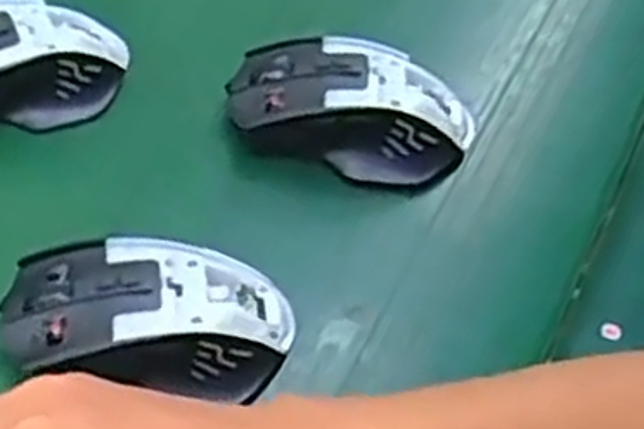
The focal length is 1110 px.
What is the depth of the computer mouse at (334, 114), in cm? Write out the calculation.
Edge pixels: (234, 73), (469, 151)
True size ≈ 11.8 cm
Size in pixels = √((469 - 234)² + (151 - 73)²) = 248 px
Depth = focal length × true size / size in pixels = 1110 × 11.8 / 248 = 52.8 cm
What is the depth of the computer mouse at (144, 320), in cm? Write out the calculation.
Edge pixels: (1, 300), (295, 335)
True size ≈ 12.0 cm
Size in pixels = √((295 - 1)² + (335 - 300)²) = 296 px
Depth = focal length × true size / size in pixels = 1110 × 12.0 / 296 = 45.0 cm
